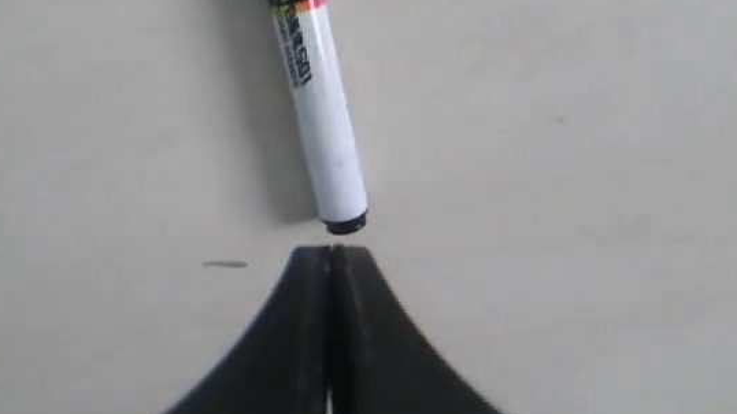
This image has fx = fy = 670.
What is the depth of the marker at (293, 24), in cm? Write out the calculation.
True size ≈ 1.5 cm
Endpoints: (274, 29), (327, 17)
Apparent size = √((327 - 274)² + (29 - 17)²) = 54 px
Depth = focal length × true size / apparent size = 670 × 1.5 / 54 = 18.6 cm
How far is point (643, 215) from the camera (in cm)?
22.7
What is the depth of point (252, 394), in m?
0.072
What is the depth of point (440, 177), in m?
0.212
